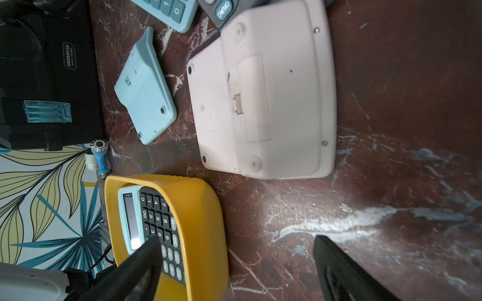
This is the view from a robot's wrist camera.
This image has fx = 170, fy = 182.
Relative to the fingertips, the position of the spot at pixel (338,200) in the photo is higher.
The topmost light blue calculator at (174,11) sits 235 mm from the gripper's fingertips.
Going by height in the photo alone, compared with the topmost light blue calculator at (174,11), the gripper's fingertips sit lower.
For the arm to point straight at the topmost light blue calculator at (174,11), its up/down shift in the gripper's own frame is 132 mm up.
